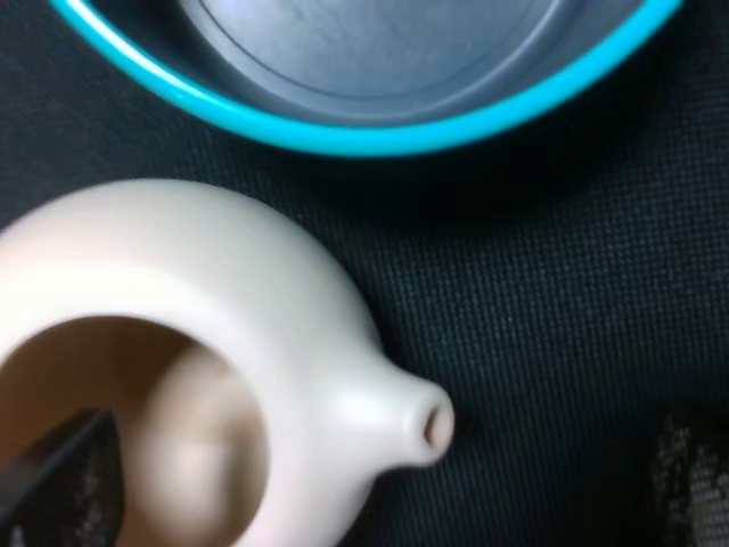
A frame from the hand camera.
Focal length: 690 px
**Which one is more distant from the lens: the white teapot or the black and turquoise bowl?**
The black and turquoise bowl.

